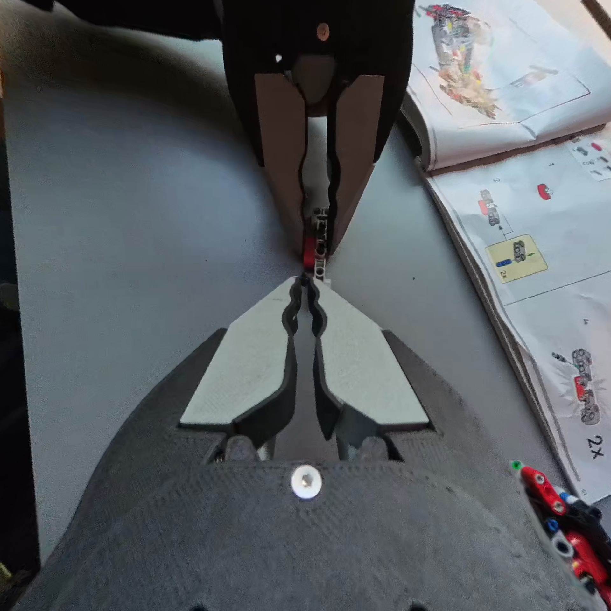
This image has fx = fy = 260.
- camera-to-spot at (x=394, y=55) distance: 12.7 cm
- 3D distance between the spot at (x=312, y=40) and the spot at (x=455, y=327): 18.8 cm
- true distance the spot at (x=594, y=293) to the spot at (x=0, y=253): 46.0 cm
- estimated depth of the spot at (x=438, y=326): 18.7 cm
- the spot at (x=51, y=315) distance from viewpoint: 17.3 cm
- depth of the spot at (x=312, y=40): 12.0 cm
- viewer distance to the spot at (x=0, y=253): 20.6 cm
